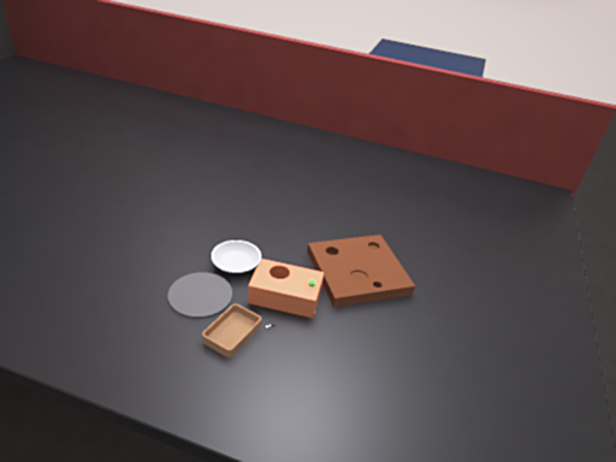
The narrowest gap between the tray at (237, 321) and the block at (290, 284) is 2.6 cm.
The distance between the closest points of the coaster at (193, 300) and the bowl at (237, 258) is 1.1 cm.
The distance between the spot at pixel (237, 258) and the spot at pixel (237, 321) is 15.2 cm.
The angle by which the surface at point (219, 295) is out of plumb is 90 deg.
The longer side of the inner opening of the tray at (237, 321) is 7.7 cm.
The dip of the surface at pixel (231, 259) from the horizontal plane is 2 deg.
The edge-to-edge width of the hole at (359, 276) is 3.2 cm.
